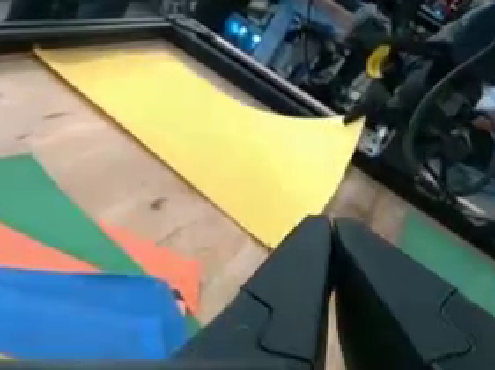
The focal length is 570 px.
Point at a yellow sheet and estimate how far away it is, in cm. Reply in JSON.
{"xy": [261, 159], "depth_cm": 59.8}
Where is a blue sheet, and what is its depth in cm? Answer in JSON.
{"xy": [34, 316], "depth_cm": 27.4}
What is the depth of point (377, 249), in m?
0.09
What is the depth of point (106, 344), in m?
0.28
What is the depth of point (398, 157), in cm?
73.7
